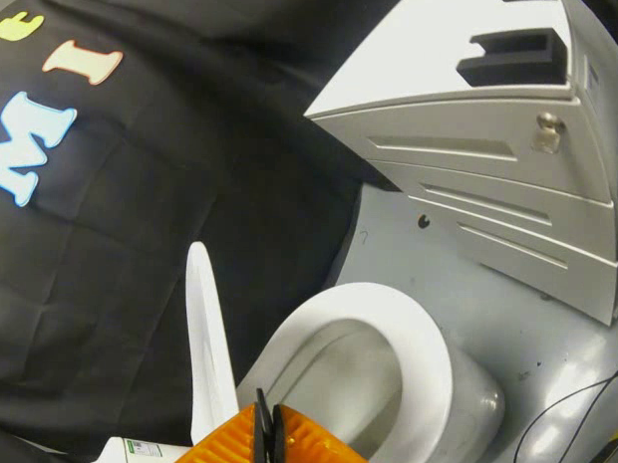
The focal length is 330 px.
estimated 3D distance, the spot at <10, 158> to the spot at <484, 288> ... 140.5 centimeters
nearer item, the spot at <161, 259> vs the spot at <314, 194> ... the spot at <161, 259>
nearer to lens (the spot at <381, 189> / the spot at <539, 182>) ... the spot at <539, 182>
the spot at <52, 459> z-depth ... 58.1 centimeters
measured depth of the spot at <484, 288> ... 66.9 centimeters
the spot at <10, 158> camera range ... 68.7 centimeters
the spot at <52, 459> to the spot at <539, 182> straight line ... 148.6 centimeters
